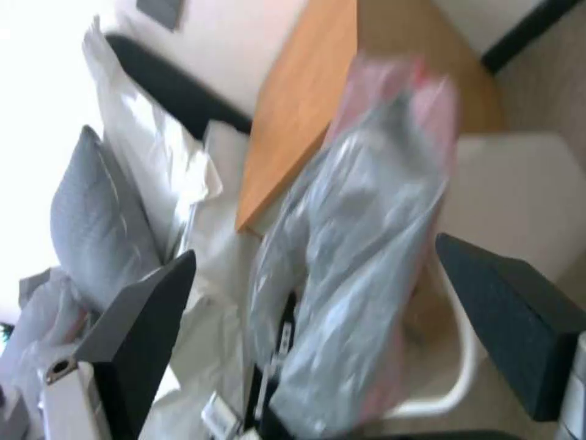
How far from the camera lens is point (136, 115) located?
73.3cm

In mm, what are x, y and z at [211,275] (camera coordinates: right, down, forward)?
(-183, 89, 659)

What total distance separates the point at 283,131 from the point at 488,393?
0.537 meters

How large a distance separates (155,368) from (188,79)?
0.811m

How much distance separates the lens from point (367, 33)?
41.6 cm

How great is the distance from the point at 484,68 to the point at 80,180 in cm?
96.3

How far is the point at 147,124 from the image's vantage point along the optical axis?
0.738 metres

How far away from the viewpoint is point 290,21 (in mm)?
678

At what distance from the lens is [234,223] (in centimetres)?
72.7

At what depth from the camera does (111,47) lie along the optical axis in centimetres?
70.5

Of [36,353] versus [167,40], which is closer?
[36,353]

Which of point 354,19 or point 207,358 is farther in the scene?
point 207,358

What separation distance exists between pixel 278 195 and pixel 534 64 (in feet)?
1.952

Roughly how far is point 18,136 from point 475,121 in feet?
4.165

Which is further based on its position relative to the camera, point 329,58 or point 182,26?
point 182,26

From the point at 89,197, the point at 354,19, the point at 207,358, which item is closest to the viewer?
the point at 354,19

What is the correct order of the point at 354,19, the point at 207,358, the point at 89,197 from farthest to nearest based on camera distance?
the point at 89,197, the point at 207,358, the point at 354,19

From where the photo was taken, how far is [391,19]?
18.77 inches

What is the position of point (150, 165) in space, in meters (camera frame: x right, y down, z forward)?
(-0.362, -0.107, 0.746)

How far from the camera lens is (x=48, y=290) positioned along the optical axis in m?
0.733

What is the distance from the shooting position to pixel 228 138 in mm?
833

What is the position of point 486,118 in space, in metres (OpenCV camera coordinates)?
(0.391, -0.159, 0.604)

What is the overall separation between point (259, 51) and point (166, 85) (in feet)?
0.845
